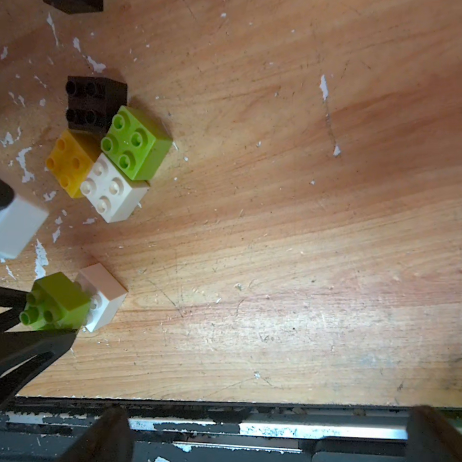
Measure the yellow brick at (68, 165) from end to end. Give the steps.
Actual span ≈ 3.8 cm
Edge pixels: (60, 184), (83, 133)
Span in the image = √((83 − 60)² + (184 − 133)²) = 56 px
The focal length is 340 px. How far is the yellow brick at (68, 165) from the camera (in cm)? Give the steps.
Distance = focal length × actual span ÷ span in the image = 340 × 3.8 ÷ 56 = 23.1 cm
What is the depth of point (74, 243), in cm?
26.4
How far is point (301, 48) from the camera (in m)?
0.19
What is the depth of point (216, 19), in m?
0.20
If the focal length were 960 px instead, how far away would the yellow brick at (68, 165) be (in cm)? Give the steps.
Distance = focal length × actual span ÷ span in the image = 960 × 3.8 ÷ 56 = 65.1 cm
